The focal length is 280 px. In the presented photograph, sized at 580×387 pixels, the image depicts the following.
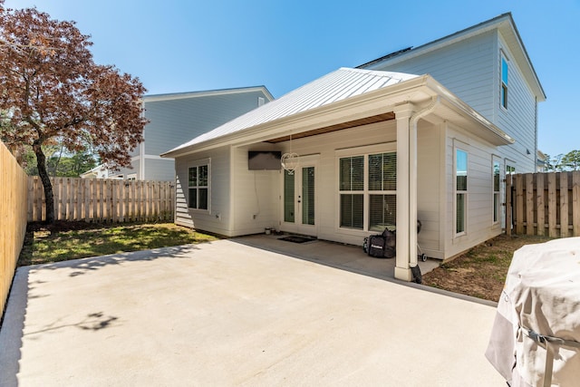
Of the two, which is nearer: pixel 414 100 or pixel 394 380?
pixel 394 380

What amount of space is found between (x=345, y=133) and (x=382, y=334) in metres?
4.72

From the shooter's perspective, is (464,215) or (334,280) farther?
(464,215)

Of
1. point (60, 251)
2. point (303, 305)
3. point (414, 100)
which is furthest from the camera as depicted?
point (60, 251)

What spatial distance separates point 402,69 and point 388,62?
25.0 inches

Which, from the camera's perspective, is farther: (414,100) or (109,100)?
(109,100)

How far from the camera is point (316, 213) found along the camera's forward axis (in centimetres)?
709

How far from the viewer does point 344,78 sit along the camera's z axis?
19.1ft

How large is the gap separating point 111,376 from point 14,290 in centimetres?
274

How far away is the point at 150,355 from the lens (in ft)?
6.97

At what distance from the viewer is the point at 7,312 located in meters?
2.85

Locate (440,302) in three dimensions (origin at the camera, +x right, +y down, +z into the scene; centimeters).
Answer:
(170, 123, 317)

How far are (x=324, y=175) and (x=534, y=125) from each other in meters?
11.1

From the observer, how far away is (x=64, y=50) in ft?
26.1

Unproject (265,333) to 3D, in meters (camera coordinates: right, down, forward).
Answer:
(-0.22, 1.22, 2.46)

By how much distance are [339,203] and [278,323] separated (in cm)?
418

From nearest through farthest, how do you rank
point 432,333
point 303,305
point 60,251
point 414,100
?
point 432,333, point 303,305, point 414,100, point 60,251

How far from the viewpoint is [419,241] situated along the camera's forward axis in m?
5.20

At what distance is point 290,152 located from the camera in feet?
25.3

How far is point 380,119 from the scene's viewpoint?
544 centimetres

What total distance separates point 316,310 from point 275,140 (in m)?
5.49

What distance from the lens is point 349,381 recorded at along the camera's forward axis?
5.99ft

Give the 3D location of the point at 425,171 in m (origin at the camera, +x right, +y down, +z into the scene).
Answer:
(2.51, -0.40, 5.21)
